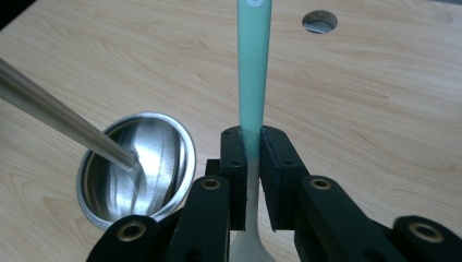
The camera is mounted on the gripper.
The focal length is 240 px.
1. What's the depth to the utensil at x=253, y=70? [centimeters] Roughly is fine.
roughly 8 centimeters
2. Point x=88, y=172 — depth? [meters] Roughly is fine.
roughly 0.29 meters
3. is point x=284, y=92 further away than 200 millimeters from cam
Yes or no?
yes
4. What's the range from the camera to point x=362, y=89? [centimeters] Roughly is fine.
roughly 28 centimeters
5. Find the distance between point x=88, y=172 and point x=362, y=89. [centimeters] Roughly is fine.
roughly 35 centimeters
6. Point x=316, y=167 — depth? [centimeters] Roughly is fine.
roughly 25 centimeters
